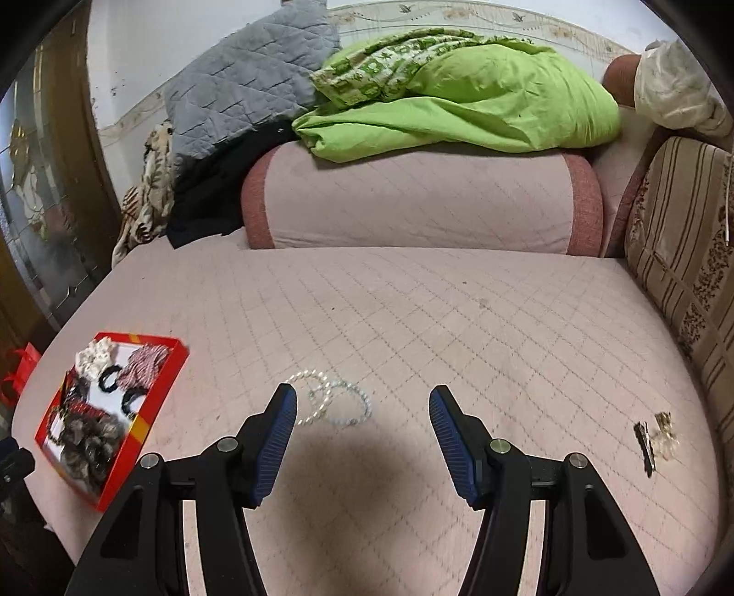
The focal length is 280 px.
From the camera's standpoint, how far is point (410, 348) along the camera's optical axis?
31.8 centimetres

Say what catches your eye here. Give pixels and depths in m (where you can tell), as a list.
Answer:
- green blanket (458,91): 0.367 m
- dark hair clip (644,447)
- pearl bracelets (330,403)
- pink bolster (422,201): 0.470 m
- grey quilted pillow (247,91): 0.489 m

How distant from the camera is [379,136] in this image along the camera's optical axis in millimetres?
422

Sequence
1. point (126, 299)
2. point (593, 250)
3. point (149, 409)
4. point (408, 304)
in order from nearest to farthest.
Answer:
point (149, 409) → point (408, 304) → point (593, 250) → point (126, 299)

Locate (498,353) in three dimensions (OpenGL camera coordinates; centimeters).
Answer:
(15.5, -4.1, -29.2)

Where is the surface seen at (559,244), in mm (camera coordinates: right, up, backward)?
(385, 141, -439)

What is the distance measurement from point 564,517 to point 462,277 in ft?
1.291

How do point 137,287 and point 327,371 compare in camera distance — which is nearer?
point 327,371

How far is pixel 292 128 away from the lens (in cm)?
55.9

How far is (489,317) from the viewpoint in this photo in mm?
336

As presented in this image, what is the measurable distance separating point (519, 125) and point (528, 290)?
0.298m

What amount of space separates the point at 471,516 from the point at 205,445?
0.264 meters

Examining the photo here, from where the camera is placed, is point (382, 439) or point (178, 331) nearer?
point (382, 439)

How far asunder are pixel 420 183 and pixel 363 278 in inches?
8.28

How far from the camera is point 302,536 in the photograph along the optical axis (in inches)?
6.92

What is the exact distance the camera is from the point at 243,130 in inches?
21.97

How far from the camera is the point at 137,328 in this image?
0.405 metres

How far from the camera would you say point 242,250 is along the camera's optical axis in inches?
23.14
